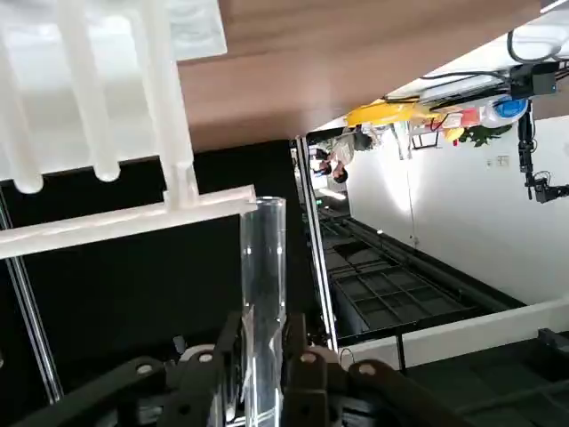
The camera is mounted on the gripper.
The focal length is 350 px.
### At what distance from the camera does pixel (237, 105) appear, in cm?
about 45.6 cm

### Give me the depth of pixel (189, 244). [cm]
about 139.5 cm

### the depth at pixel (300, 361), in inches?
about 4.2 in

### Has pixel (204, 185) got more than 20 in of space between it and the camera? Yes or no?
yes

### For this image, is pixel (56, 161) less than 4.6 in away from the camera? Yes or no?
no

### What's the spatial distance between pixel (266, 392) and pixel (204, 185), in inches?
about 51.0 in

